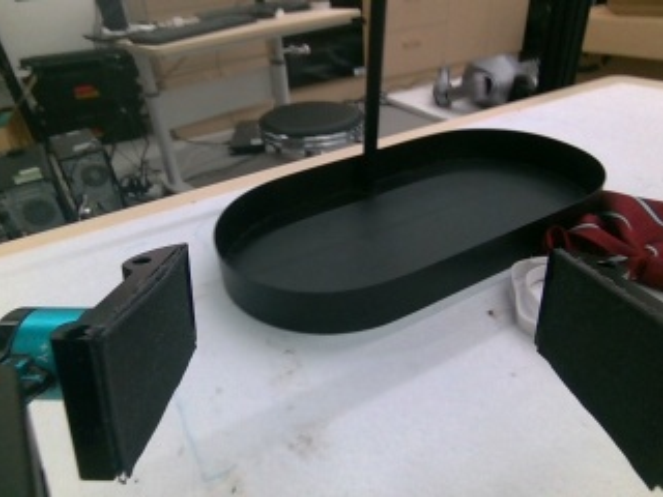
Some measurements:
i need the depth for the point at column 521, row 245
28.3 centimetres
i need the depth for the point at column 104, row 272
31.9 centimetres
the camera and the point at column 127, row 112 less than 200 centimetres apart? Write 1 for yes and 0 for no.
0
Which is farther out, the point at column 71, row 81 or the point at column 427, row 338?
the point at column 71, row 81
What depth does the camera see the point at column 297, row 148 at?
123.5 centimetres
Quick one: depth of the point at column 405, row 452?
19.0 centimetres
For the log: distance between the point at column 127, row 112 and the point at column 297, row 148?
178.4 centimetres
